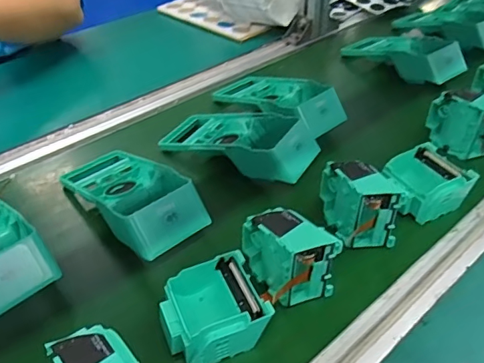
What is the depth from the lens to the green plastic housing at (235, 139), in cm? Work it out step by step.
Opposite edges: (167, 134), (318, 154)
True size parallel to the image plane ≈ 18.3 cm
Size in the image = √((318 − 167)² + (154 − 134)²) = 152 px
Focal length ≈ 470 px
Depth = focal length × true size / size in the image = 470 × 18.3 / 152 = 56.6 cm
